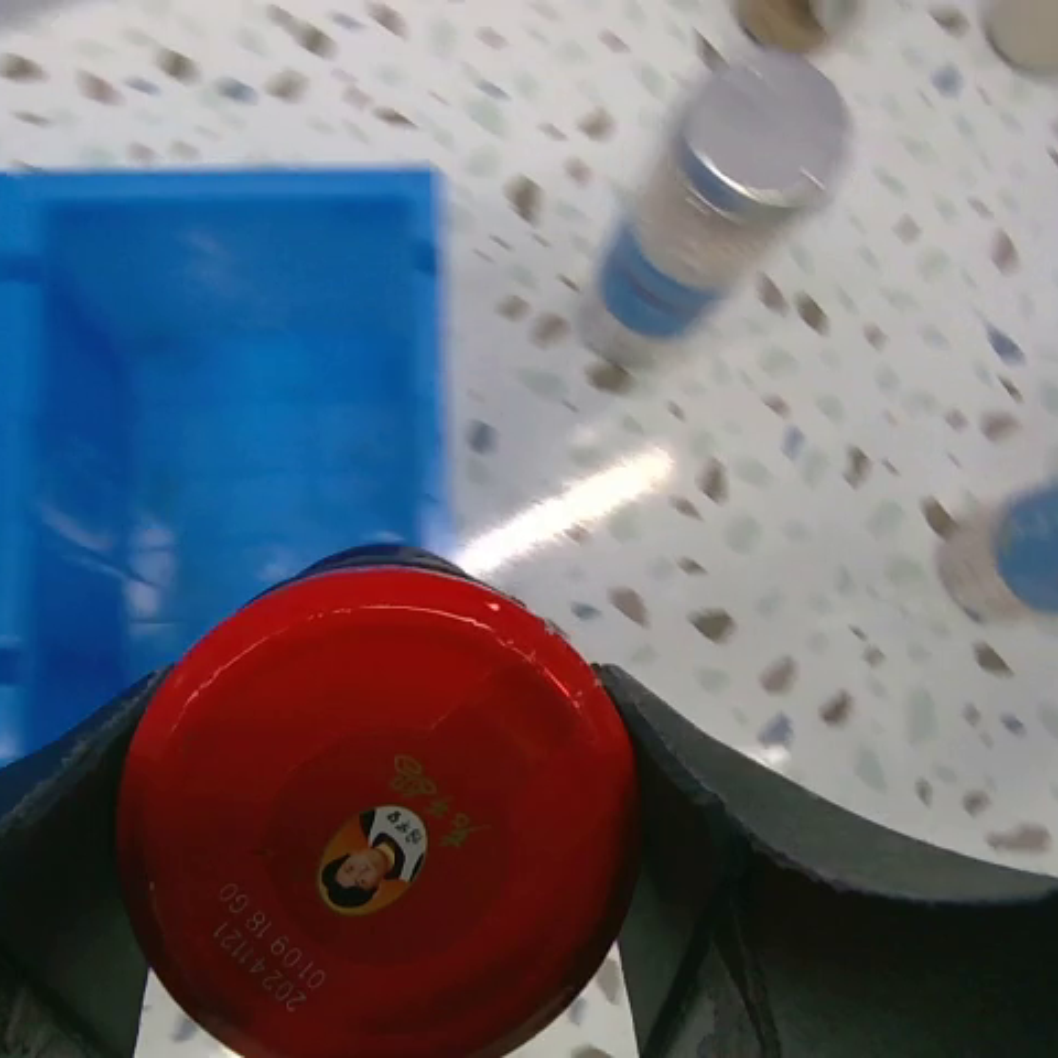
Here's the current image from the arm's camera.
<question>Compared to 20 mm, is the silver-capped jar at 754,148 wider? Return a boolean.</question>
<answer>True</answer>
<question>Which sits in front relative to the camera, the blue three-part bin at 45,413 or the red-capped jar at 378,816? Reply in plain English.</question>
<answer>It's the red-capped jar.</answer>
